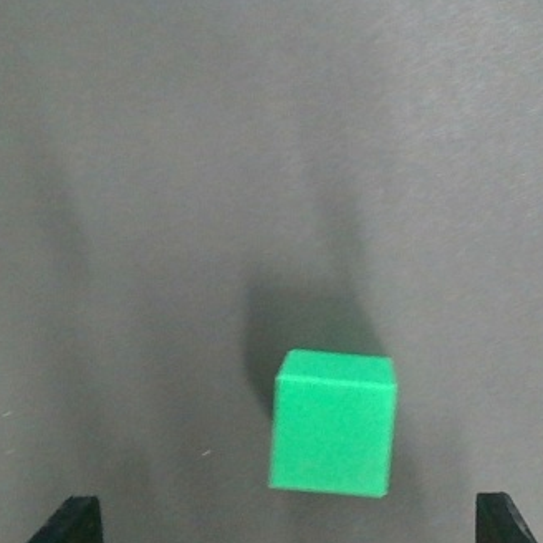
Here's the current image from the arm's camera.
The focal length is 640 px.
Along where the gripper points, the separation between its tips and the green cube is 2.9cm.
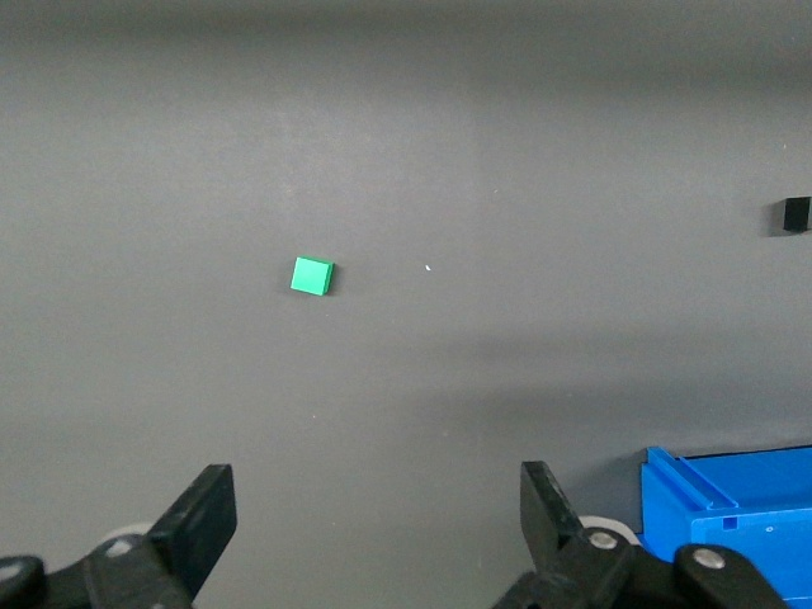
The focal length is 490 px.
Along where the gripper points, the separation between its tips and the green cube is 38.2cm.
